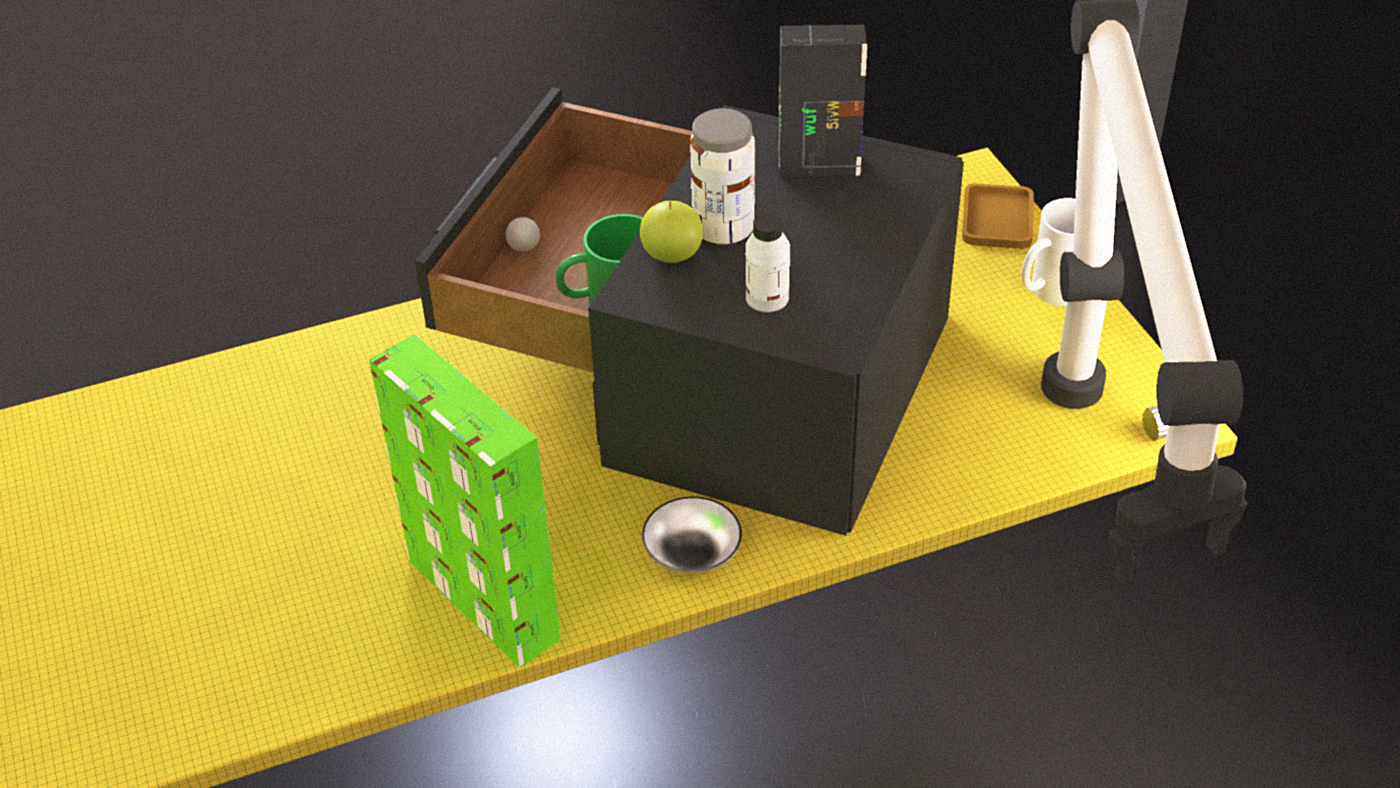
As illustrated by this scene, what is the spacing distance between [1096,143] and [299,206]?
2.055 meters

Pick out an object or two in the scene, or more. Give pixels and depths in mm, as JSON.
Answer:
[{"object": "box", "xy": [821, 99], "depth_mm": 1959}, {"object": "jar", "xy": [723, 175], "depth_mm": 1877}]

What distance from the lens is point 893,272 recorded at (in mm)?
1911

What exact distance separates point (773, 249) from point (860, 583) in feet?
3.776

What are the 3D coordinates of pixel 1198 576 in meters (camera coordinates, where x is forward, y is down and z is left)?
(2.862, 0.288, -0.787)

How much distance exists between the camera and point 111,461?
6.777ft

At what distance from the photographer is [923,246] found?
1.945m

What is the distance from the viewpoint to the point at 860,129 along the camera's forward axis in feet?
6.519

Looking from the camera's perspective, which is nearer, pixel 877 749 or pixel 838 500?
pixel 838 500

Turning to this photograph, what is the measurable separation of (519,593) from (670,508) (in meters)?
0.251

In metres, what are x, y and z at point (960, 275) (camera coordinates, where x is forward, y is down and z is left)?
(2.270, -0.148, -0.326)

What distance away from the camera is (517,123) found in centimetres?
376.7

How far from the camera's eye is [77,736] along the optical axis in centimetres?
179.5

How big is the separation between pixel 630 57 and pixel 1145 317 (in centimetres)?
129.4

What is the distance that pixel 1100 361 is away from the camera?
2.103 m

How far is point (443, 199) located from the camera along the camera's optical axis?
3.588m

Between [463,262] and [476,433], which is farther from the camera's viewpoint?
[463,262]

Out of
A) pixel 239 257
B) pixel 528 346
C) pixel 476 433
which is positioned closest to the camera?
pixel 476 433
